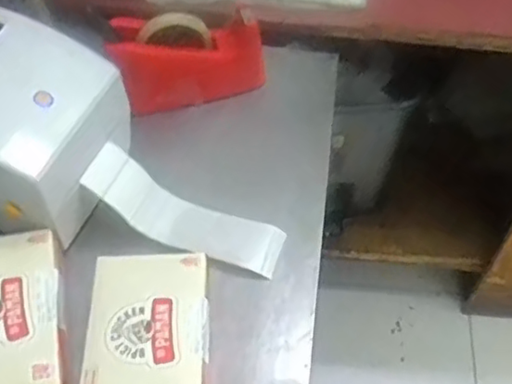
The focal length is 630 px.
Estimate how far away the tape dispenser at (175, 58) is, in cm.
80.8
